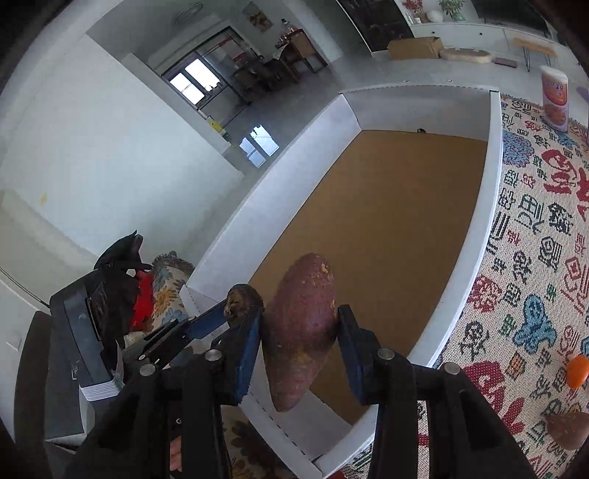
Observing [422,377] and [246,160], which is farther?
[246,160]

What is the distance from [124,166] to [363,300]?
1865mm

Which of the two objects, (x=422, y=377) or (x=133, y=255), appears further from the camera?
(x=133, y=255)

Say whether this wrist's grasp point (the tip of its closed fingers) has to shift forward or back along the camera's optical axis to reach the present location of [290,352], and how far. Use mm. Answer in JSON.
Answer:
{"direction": "back", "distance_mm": 31}

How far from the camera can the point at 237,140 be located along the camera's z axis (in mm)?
2915

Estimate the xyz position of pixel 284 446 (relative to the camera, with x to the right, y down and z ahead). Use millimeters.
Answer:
(-10, 142, 123)

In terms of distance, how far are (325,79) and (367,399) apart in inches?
138.03

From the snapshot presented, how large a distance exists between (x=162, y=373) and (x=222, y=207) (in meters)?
2.03

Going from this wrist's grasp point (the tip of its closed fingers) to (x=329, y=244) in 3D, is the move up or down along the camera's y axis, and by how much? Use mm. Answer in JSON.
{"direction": "up", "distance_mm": 50}

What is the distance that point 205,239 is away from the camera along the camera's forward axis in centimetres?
181.8

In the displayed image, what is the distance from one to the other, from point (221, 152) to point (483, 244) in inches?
131.89

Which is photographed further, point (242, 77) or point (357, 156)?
point (242, 77)

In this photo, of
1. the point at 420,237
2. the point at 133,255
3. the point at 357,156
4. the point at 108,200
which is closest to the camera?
the point at 420,237

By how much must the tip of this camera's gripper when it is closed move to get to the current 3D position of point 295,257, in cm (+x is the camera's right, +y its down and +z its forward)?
(-0.4, -3.1, 21.8)

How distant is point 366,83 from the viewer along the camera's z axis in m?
1.83

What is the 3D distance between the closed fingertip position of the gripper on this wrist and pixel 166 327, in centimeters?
15.0

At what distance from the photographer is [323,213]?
358mm

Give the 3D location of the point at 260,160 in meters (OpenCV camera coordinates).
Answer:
(-0.362, -0.901, 2.045)

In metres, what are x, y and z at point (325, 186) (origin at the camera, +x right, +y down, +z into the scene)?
(0.050, -0.119, 0.388)

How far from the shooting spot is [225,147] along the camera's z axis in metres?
2.88

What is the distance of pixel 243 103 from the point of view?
163.42 inches

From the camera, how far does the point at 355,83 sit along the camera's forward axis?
1.95 m

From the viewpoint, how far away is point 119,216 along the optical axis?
137.6 cm

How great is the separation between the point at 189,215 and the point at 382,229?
6.039ft

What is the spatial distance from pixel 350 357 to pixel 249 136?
317.3cm

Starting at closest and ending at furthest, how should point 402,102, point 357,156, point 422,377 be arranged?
point 422,377
point 402,102
point 357,156

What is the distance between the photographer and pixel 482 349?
152 millimetres
